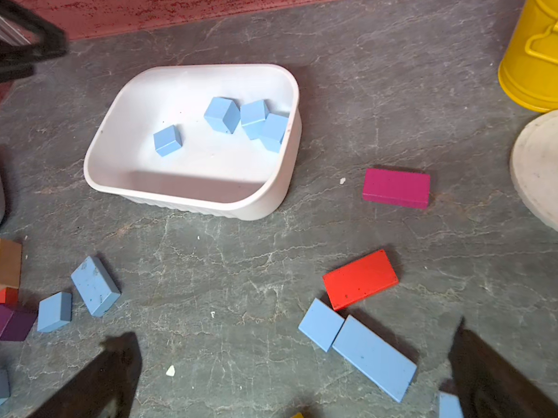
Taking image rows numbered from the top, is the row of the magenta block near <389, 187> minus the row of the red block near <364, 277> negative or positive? Negative.
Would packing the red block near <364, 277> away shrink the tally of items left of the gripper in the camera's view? No.
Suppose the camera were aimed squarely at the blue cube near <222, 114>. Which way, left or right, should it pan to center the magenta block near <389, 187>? Right.
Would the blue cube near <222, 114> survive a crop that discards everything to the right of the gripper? Yes.
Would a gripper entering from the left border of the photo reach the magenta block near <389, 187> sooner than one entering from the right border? No.
